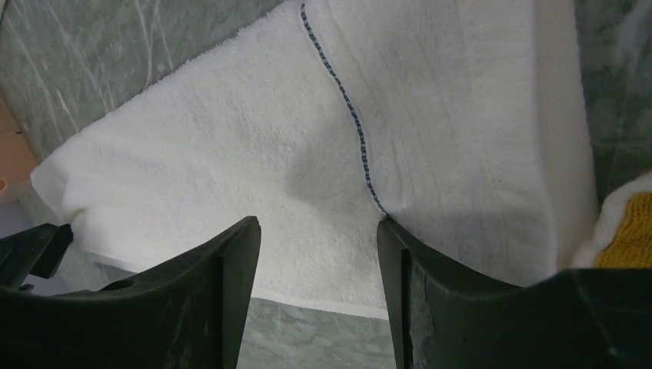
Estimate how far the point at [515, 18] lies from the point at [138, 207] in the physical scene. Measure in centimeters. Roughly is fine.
The distance is about 32 cm.
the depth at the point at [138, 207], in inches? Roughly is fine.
About 12 in from the camera.
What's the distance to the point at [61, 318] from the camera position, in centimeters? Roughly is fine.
It's about 4 cm away.
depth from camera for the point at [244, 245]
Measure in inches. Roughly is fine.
Around 5 in.
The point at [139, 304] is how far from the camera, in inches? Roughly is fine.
Roughly 2 in from the viewpoint.
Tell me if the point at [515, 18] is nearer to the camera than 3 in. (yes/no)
no
